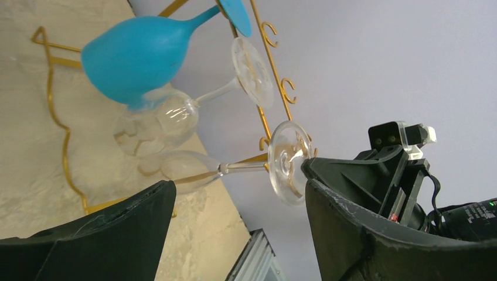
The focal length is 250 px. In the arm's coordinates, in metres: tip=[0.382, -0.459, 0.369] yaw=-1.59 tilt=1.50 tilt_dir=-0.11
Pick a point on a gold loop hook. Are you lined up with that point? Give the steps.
Gold loop hook: pixel (264, 23)
Where the gripper would land if it went straight down: (21, 257)
Offset right in the image ≈ 0.128 m
Offset up in the image ≈ 0.424 m
Image right, in the arm's axes = (cos(yaw), sin(yaw)) = (cos(-1.59), sin(-1.59)) = (-0.019, -1.000)
Image up, in the arm's axes = (-sin(yaw), cos(yaw)) = (1.000, -0.019)
Move = offset right × image right + offset up × image up = 0.128 × (-0.019, -1.000) + 0.424 × (1.000, -0.019) = (0.422, -0.136) m
New position = tip + move = (0.382, -0.459) + (0.422, -0.136) = (0.804, -0.595) m
Distance to move = √(0.422² + (-0.136)²) = 0.443 m
Lined up (within 0.02 m)? 0.443 ≥ 0.02, so no
